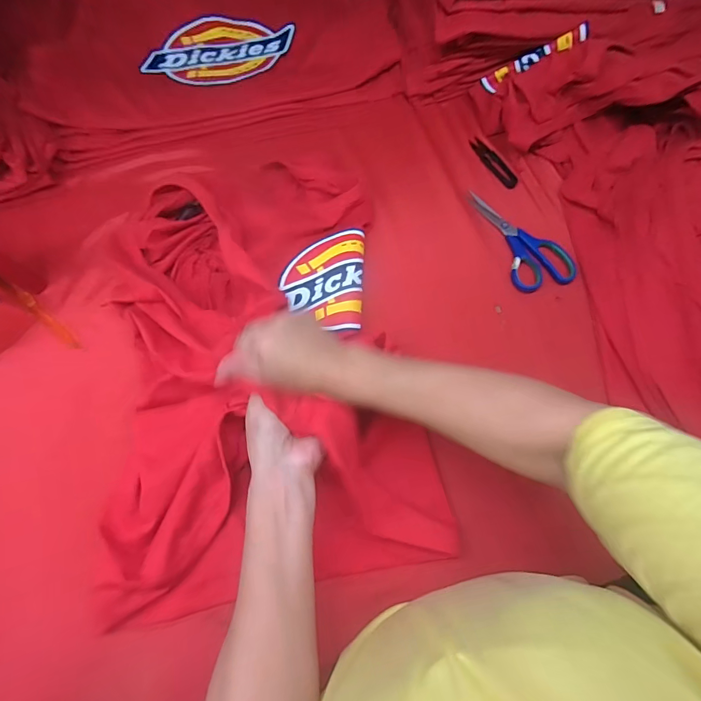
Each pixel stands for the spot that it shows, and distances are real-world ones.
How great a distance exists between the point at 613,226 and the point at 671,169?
94 millimetres

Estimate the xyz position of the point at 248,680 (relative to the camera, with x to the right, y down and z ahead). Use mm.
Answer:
(-72, 234, 268)

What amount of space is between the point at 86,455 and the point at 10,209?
363 millimetres

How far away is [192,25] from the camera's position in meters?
0.598

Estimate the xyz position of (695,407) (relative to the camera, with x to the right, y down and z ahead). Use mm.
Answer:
(374, 62, 411)

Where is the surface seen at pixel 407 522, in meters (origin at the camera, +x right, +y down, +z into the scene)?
(0.060, 0.182, 0.401)

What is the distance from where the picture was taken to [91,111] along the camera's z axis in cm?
53.1

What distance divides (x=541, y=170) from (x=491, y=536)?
1.618 feet

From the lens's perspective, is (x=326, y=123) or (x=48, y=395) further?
(x=326, y=123)

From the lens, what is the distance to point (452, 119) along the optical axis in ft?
1.875

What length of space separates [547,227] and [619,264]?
103mm

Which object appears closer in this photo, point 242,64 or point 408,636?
point 408,636

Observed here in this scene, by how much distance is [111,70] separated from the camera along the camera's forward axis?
0.556 meters

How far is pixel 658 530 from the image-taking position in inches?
7.51

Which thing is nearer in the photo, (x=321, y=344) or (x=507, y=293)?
(x=321, y=344)

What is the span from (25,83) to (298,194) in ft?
1.302

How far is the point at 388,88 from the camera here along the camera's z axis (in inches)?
22.40

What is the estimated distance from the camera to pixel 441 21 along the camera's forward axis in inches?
18.33

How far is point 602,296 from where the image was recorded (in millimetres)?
473

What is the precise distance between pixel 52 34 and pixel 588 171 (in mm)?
790

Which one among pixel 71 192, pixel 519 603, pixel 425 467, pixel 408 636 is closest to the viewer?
pixel 519 603

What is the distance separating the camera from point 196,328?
433 millimetres

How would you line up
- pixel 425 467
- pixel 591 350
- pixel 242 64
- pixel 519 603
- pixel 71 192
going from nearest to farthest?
1. pixel 519 603
2. pixel 425 467
3. pixel 591 350
4. pixel 71 192
5. pixel 242 64
